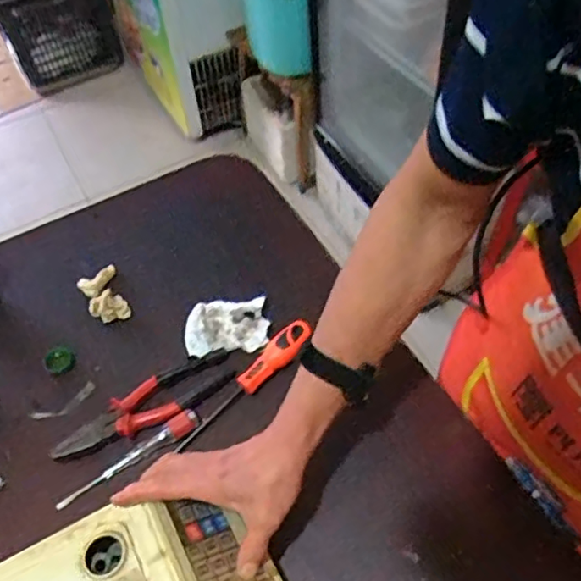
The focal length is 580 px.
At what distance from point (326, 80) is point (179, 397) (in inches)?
42.32

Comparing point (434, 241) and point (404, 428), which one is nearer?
point (434, 241)

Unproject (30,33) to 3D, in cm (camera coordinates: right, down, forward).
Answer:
(-96.6, -95.6, 214.9)

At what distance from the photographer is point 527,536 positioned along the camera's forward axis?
1.827 ft

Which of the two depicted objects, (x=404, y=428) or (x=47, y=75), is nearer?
(x=404, y=428)

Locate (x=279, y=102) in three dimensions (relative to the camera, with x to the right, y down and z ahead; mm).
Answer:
(-38, -625, 1924)

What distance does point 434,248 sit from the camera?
46.5 centimetres

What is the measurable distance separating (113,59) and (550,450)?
2.36 metres

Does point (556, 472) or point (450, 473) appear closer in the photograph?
point (556, 472)

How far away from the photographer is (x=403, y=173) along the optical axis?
1.496 feet

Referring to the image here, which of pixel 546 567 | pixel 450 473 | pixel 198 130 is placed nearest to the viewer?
pixel 546 567

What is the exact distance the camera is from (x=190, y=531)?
0.52 m

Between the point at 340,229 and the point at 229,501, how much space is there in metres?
1.32

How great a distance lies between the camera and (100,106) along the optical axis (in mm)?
2396

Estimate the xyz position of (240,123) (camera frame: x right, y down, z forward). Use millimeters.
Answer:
(-178, -601, 2074)

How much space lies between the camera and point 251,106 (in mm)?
1968

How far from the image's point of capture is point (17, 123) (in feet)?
7.33

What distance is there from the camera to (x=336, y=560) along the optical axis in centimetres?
54.9

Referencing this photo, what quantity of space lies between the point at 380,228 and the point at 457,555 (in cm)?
32.7

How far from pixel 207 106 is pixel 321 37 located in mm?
665

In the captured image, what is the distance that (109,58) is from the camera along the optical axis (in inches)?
92.38

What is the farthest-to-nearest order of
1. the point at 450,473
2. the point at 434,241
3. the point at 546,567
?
the point at 450,473
the point at 546,567
the point at 434,241

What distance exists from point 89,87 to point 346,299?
222.8 cm
